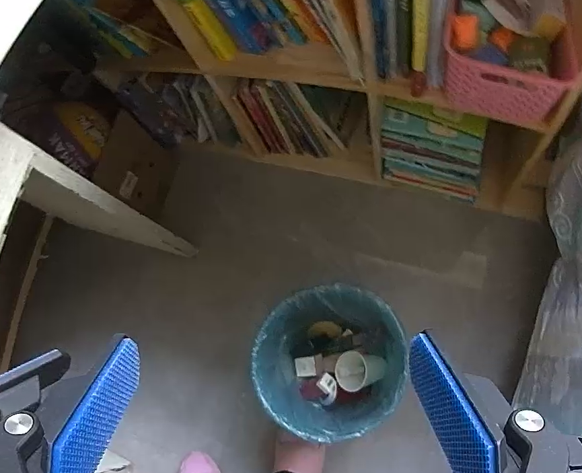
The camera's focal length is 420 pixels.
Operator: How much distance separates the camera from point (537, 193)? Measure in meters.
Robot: 0.84 meters
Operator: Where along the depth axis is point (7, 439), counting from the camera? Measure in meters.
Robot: 0.06 meters
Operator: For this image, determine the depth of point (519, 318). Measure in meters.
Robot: 0.81 meters
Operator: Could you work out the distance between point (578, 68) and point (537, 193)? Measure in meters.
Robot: 0.51 meters
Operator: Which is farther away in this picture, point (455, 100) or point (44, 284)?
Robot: point (44, 284)
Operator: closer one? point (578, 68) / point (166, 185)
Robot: point (578, 68)
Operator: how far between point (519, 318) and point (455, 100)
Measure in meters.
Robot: 0.53 meters
